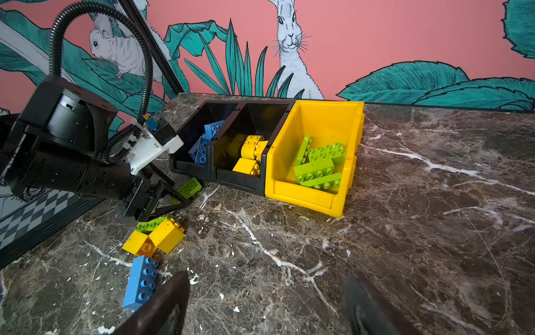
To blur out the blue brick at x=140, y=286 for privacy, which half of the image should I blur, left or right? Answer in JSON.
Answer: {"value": "left"}
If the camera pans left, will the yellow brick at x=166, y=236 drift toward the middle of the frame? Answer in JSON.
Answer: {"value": "yes"}
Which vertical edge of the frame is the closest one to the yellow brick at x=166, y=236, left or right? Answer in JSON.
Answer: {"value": "left"}
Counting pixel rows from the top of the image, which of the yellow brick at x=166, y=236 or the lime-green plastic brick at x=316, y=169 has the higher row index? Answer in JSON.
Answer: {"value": "the yellow brick"}
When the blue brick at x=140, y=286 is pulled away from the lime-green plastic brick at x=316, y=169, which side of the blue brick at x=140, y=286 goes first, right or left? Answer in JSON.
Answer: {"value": "left"}
